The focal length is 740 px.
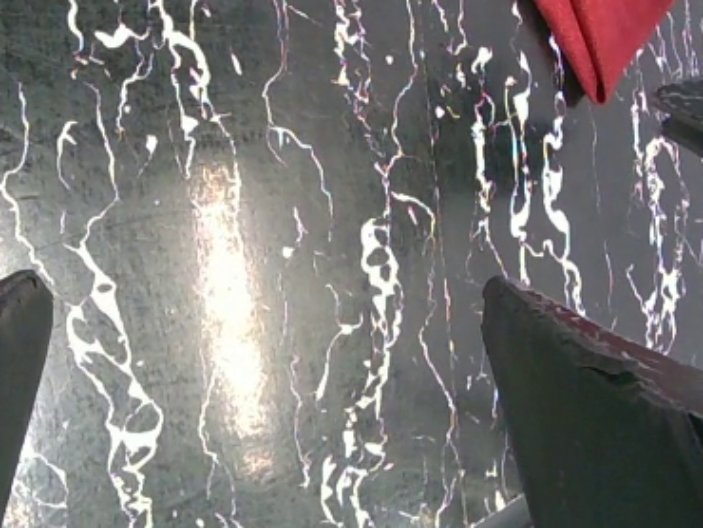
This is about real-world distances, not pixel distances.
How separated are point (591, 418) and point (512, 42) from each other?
0.41 meters

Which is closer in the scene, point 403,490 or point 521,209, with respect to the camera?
point 403,490

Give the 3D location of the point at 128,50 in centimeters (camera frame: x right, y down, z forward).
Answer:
(-9.6, -9.2, 30.6)

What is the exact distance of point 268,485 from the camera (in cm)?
37.4

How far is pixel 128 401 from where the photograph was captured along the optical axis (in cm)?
31.9

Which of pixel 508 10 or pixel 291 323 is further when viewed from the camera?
pixel 508 10

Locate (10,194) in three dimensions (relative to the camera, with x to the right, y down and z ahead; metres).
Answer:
(-0.134, -0.027, 0.278)

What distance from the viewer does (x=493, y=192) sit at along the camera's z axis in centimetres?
47.6

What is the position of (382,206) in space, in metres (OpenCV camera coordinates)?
(0.017, -0.033, 0.413)

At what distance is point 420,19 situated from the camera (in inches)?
16.66

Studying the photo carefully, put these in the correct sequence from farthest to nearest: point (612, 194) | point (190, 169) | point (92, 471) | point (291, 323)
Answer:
point (612, 194), point (291, 323), point (190, 169), point (92, 471)

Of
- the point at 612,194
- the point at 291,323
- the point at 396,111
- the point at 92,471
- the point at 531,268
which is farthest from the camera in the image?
the point at 612,194

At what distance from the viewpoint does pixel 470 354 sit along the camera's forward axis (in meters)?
0.47

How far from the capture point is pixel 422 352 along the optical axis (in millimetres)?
442

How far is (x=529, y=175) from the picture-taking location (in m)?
0.50

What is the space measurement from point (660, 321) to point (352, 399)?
333 millimetres

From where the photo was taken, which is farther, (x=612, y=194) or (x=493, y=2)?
(x=612, y=194)

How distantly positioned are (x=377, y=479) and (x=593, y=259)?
0.795 feet

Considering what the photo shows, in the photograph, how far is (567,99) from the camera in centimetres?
52.5

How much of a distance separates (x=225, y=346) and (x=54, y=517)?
0.10 m

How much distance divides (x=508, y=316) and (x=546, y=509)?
3.4 centimetres

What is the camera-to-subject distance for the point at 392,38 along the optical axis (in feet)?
1.34

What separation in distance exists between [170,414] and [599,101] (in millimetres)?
380
